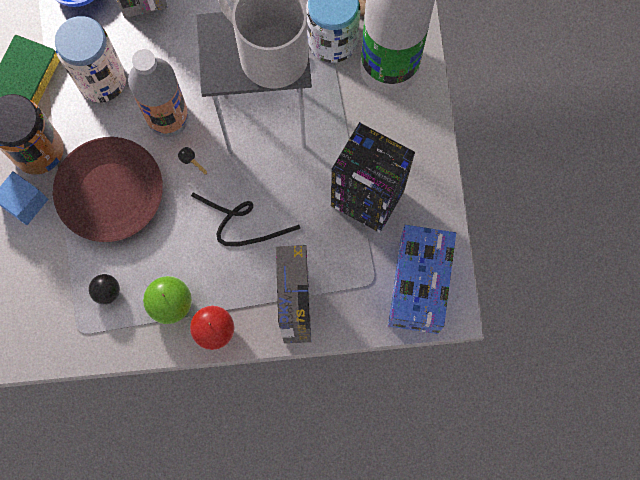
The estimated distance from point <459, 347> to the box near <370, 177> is 3.7ft.
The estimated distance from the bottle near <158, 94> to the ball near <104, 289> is 0.9ft.
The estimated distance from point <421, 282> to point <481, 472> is 3.5ft.
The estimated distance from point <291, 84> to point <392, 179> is 0.6ft.
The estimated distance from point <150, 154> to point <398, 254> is 1.3ft.
